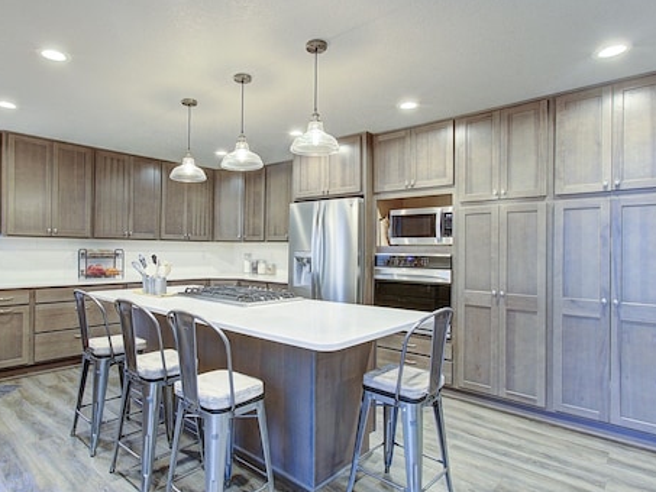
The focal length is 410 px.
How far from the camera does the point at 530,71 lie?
112 inches

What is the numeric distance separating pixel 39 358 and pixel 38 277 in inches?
39.3

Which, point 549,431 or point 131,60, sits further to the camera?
point 549,431

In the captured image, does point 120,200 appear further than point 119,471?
Yes

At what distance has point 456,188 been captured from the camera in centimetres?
375

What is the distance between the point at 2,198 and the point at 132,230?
139 cm

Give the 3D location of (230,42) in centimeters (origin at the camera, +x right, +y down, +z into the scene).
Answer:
(-56, -117, 234)

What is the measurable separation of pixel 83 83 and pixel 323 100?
178 cm

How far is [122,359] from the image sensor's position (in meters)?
2.48

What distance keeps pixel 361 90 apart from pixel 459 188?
1.28 meters

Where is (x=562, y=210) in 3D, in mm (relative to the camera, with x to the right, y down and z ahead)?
(1747, -266, 3266)

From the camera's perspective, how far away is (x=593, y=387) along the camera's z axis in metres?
3.10

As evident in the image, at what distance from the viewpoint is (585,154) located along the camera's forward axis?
10.5 feet

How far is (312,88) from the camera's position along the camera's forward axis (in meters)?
3.06

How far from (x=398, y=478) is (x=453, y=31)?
97.0 inches

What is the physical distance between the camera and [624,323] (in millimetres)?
3015

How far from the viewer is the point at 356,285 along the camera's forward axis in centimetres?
401

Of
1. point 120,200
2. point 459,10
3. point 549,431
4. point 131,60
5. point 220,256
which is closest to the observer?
point 459,10

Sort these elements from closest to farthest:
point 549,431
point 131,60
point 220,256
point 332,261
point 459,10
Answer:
point 459,10 → point 131,60 → point 549,431 → point 332,261 → point 220,256

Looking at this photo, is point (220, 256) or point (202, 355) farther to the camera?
point (220, 256)

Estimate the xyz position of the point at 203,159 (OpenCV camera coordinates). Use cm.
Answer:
(-168, -116, 542)

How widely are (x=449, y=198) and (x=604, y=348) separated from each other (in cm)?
163

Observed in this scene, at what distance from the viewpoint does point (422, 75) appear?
9.45 ft
